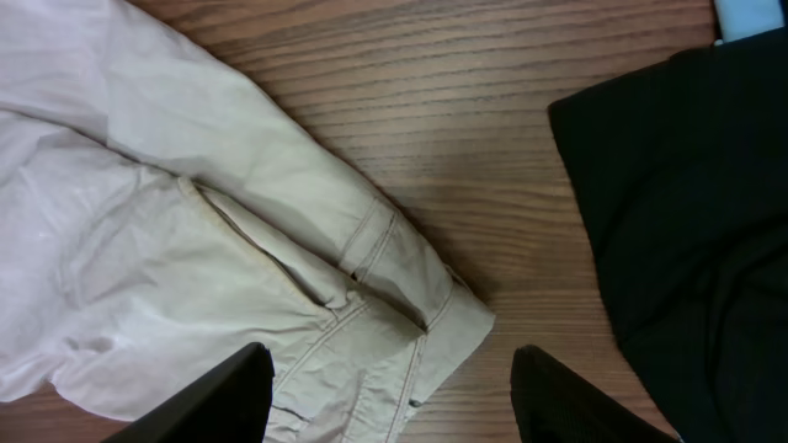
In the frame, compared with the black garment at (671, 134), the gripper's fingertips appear lower.
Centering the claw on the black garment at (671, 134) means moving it 174 mm right and 17 mm up.
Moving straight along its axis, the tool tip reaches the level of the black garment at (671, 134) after 176 mm.
